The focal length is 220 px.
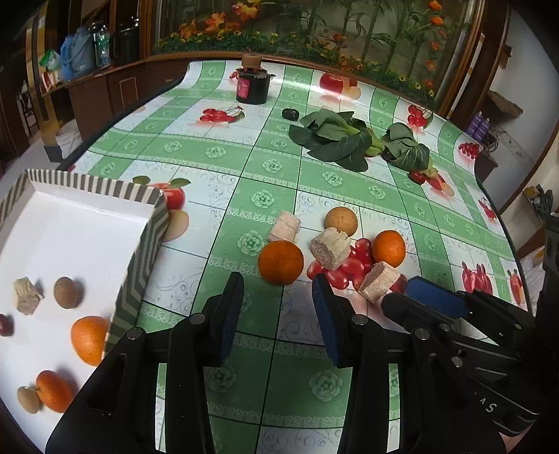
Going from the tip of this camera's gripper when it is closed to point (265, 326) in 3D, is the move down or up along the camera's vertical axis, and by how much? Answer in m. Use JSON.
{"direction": "down", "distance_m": 0.030}

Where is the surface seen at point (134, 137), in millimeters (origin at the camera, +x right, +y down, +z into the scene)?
(-198, -127, 232)

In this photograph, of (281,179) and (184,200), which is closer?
(184,200)

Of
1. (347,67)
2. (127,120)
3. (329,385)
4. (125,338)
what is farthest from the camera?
(347,67)

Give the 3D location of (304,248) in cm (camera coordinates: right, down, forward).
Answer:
(2.2, 1.6, 17.2)

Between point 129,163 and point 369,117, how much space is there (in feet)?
1.434

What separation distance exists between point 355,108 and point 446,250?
334 millimetres

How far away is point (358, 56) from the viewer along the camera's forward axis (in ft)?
2.660

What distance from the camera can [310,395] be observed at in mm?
106

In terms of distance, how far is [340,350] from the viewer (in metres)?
0.067

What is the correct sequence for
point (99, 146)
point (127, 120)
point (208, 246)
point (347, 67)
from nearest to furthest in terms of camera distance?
1. point (208, 246)
2. point (99, 146)
3. point (127, 120)
4. point (347, 67)

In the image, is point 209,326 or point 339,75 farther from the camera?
point 339,75

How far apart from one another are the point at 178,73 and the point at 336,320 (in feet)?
4.315

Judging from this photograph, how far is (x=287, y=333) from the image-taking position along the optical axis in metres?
0.130

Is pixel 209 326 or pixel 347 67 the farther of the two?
pixel 347 67

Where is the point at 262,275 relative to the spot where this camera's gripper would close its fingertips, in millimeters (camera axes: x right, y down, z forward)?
(-10, -3, 11)

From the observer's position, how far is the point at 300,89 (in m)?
0.381

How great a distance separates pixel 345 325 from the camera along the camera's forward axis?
7.7 centimetres

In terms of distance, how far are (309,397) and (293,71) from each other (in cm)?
50.7

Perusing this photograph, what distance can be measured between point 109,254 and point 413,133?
56.0cm

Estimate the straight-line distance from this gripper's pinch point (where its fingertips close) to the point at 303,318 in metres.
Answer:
0.033

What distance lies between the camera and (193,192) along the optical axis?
188 millimetres

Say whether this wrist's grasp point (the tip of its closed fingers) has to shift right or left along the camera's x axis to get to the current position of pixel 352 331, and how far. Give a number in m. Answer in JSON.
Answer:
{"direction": "right", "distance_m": 0.029}

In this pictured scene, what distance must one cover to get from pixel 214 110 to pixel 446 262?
0.392 m

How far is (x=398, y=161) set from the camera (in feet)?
0.910

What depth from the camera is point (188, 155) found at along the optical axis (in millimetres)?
219

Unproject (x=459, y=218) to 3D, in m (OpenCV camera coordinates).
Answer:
(0.290, -0.017, 0.252)
